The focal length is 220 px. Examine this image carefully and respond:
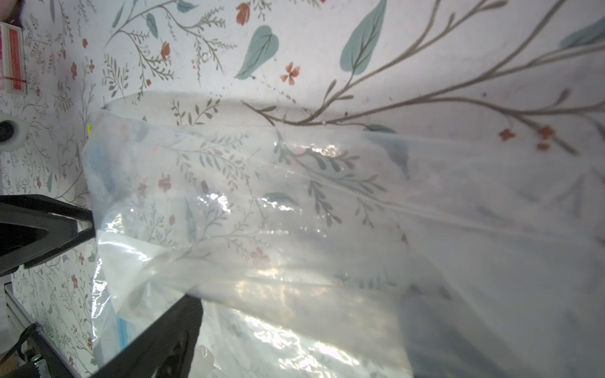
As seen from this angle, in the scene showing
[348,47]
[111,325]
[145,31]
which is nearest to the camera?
[348,47]

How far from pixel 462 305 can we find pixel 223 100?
0.159 m

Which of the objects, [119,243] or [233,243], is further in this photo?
[119,243]

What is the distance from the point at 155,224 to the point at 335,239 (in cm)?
16.4

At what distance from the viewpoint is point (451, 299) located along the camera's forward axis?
9.2 centimetres

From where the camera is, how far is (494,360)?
8.7cm

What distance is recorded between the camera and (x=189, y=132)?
6.23 inches

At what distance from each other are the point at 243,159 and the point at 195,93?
61 mm

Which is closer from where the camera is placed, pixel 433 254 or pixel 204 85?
pixel 433 254

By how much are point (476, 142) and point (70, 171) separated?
40.1cm

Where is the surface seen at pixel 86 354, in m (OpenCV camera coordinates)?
(-0.288, 0.205, 0.297)

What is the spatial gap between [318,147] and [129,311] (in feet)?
0.833

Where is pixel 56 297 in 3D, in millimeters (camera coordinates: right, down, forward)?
(-374, 154, 337)

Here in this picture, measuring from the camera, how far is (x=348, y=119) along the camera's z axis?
0.341 feet

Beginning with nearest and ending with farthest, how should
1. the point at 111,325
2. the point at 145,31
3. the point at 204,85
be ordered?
the point at 204,85 → the point at 145,31 → the point at 111,325

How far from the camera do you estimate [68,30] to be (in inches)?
9.40

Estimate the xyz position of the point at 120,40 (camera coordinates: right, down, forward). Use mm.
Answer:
(-162, -124, 191)

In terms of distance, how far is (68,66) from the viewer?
0.810 feet

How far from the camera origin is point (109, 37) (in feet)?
0.656

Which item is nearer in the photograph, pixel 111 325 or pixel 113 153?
pixel 113 153

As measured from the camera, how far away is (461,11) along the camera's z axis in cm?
8.0

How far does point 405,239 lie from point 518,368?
5.6cm

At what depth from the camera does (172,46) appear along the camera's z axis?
0.521 ft
